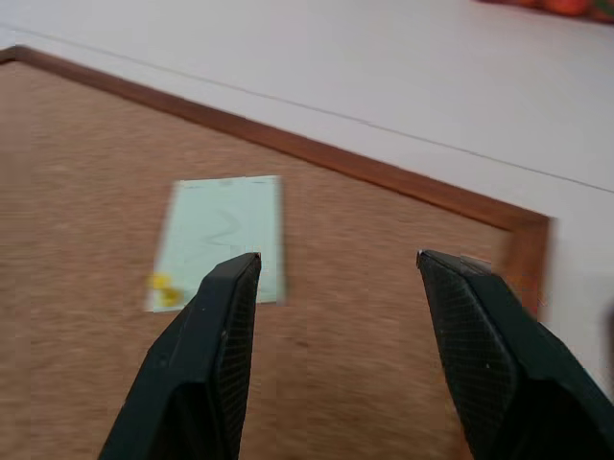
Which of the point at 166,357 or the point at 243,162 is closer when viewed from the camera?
the point at 166,357

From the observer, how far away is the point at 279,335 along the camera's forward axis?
0.136 meters

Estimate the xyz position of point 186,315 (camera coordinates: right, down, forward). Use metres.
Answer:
(-0.021, 0.016, 0.070)

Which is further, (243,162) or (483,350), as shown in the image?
(243,162)

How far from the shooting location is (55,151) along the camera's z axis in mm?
212

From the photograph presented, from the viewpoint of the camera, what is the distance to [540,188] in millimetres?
208

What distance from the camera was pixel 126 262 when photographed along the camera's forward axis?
159 mm

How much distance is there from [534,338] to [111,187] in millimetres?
192

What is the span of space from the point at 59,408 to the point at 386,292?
11.9 centimetres

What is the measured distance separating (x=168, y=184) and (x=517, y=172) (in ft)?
0.647

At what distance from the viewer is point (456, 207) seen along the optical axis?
0.598ft

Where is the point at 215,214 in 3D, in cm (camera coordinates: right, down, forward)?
(-4.1, -0.8, 17.9)

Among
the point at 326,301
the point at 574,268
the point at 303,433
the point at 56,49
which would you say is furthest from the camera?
the point at 56,49

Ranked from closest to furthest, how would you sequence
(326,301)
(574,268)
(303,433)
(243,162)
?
(303,433), (326,301), (574,268), (243,162)

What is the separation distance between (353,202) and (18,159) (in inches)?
7.32

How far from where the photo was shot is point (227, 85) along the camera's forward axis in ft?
0.932

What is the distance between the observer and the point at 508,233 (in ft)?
0.563

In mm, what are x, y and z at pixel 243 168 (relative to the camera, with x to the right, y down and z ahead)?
(-32, -34, 203)

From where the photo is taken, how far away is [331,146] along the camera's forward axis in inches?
8.41

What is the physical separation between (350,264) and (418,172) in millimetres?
88

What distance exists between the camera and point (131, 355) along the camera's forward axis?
0.427ft

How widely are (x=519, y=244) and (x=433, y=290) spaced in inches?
3.63

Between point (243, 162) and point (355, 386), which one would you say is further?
point (243, 162)
